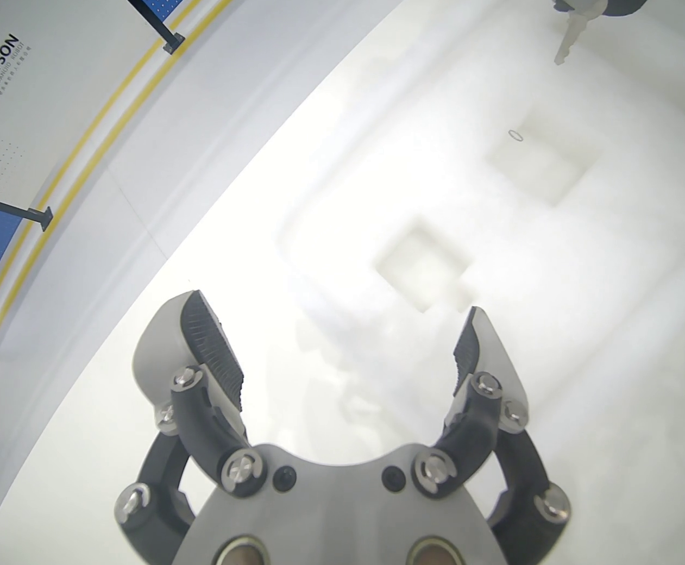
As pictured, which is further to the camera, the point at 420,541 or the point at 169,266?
the point at 169,266

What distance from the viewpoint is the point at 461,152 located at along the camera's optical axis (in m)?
0.163

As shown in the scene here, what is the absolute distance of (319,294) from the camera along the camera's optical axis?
0.192 meters

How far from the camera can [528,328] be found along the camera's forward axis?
5.18 inches

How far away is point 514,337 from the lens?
0.133 m

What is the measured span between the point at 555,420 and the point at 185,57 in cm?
213.1

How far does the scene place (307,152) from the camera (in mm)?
213

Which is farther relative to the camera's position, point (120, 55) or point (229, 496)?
point (120, 55)

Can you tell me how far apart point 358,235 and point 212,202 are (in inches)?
49.06

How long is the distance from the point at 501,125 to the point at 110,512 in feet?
1.506

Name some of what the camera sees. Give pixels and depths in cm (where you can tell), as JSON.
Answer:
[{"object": "small wire ring", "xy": [515, 135]}, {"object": "pale key", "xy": [568, 42], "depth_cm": 15.2}]

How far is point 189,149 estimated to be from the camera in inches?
50.78

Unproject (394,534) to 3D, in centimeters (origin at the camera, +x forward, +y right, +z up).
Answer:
(4.7, 1.0, -5.0)

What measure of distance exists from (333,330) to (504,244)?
0.119 metres

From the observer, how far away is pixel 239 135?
4.008 ft

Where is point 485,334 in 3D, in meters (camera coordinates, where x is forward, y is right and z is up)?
(0.103, 0.058, -0.021)

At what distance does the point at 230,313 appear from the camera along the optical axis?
21.0 cm

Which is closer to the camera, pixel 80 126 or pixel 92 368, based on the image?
pixel 92 368
